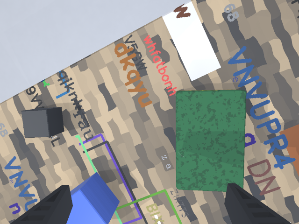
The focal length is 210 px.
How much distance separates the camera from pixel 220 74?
8.21 inches

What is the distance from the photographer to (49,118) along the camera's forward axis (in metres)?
0.211

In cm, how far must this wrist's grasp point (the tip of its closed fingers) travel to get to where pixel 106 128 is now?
12.3

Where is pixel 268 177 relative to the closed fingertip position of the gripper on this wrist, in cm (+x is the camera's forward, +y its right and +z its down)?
(9.2, 12.2, 1.9)

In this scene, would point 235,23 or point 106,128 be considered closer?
point 235,23

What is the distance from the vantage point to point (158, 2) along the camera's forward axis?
35.52 inches

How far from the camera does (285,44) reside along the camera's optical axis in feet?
0.649

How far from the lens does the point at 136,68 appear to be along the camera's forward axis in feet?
0.719

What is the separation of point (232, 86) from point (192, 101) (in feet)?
0.178

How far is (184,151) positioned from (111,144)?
8.7 centimetres

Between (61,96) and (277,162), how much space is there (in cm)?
23.9

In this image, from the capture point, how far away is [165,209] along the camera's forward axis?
0.762ft

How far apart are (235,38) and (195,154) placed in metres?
0.118

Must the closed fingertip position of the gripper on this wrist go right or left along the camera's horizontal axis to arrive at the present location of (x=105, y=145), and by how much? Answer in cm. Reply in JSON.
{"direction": "left", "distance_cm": 4.9}

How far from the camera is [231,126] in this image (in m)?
0.180

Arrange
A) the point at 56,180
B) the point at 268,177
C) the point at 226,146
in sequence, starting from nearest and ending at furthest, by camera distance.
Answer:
the point at 226,146, the point at 268,177, the point at 56,180

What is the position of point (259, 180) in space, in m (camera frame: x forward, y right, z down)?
(0.215, 0.113, 0.070)

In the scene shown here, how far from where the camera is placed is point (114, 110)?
0.228 m

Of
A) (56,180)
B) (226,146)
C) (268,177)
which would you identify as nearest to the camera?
(226,146)

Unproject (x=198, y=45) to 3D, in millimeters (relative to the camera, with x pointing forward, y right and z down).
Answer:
(208, 49, -67)

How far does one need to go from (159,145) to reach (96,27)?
87.6 centimetres

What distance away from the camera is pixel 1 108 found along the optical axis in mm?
246

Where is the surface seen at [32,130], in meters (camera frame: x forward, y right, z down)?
(0.212, -0.119, 0.019)

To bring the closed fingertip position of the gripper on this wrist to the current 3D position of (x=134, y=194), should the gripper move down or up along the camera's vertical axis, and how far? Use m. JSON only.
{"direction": "down", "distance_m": 0.046}

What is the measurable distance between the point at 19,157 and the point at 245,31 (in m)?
0.285

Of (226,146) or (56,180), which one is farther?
(56,180)
